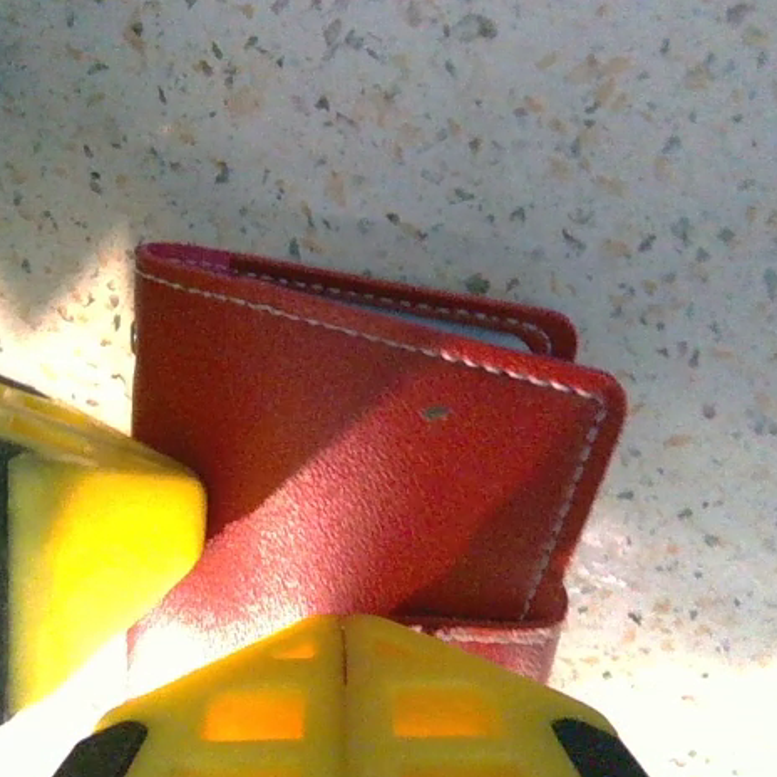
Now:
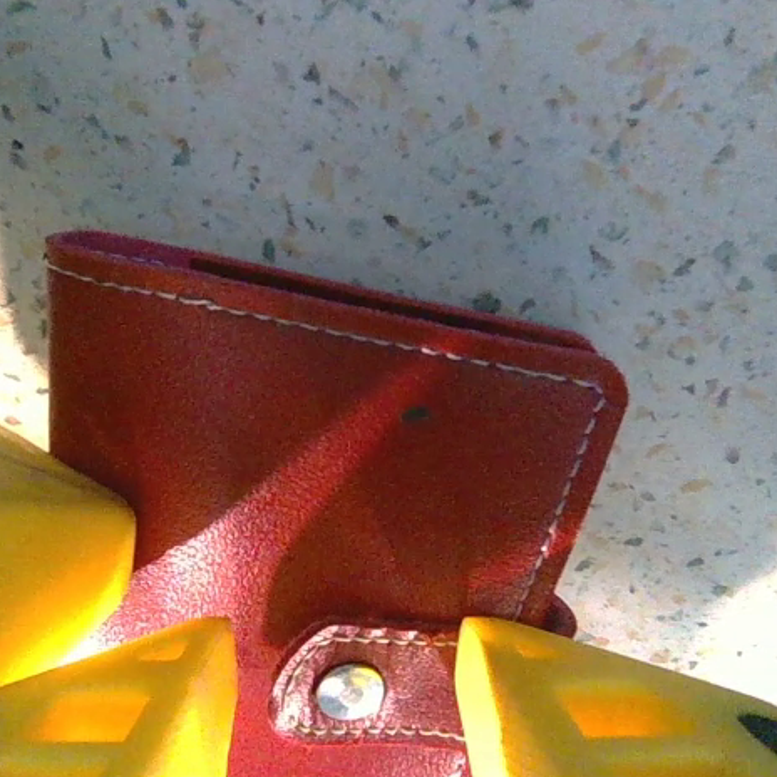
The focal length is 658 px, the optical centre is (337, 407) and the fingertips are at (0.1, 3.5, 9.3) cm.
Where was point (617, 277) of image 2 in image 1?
[588, 255]
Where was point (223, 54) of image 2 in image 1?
[252, 92]
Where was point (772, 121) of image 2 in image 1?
[710, 113]
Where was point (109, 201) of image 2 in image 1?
[167, 215]
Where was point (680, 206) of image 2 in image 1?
[637, 191]
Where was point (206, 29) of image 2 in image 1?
[238, 73]
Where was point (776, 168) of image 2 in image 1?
[718, 153]
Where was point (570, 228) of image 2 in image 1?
[543, 215]
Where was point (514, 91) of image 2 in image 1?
[488, 104]
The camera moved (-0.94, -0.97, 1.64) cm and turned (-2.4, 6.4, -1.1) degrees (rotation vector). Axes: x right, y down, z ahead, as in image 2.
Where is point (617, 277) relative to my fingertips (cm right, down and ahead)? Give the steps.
In image 1: (588, 255)
Lens distortion: small
Corrected for the turn = (588, 255) rotated by (2.4, -6.4, 1.1) degrees = (512, 236)
Shift in x = 512 − 617 = -105 px
Pixels from centre = 512 − 337 = 175 px
Depth = (focal length × move right − pixels from centre × move ahead) / shift = (658 × (-0.94) − 175 × 1.64) / (-105) = (-618.52 − 287) / (-105) = -905.52 / (-105) = 8.6 cm
Right of the camera = (x − centre x) × depth / focal length = (617 − 337) × 8.6 / 658 = 3.7 cm
Down from the camera = (y − centre y) × depth / focal length = (277 − 407) × 8.6 / 658 = -1.7 cm
From the fingertips = (right, down, depth) − fingertips = (3.7, -1.7, 8.6) − (0.1, 3.5, 9.3) = (3.6, -5.2, -0.7) cm
Between the fingers? no
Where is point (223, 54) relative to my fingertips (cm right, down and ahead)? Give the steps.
In image 1: (252, 92)
Lens distortion: small
Corrected for the turn = (252, 92) rotated by (2.4, -6.4, 1.1) degrees = (180, 48)
Shift in x = 180 − 223 = -43 px
Pixels from centre = 180 − 337 = -157 px
Depth = (focal length × move right − pixels from centre × move ahead) / shift = (658 × (-0.94) − (-157) × 1.64) / (-43) = (-618.52 − (-257.48)) / (-43) = -361.04 / (-43) = 8.4 cm
Right of the camera = (x − centre x) × depth / focal length = (223 − 337) × 8.4 / 658 = -1.5 cm
Down from the camera = (y − centre y) × depth / focal length = (54 − 407) × 8.4 / 658 = -4.5 cm
From the fingertips = (right, down, depth) − fingertips = (-1.5, -4.5, 8.4) − (0.1, 3.5, 9.3) = (-1.6, -8.0, -0.9) cm
Between the fingers? no
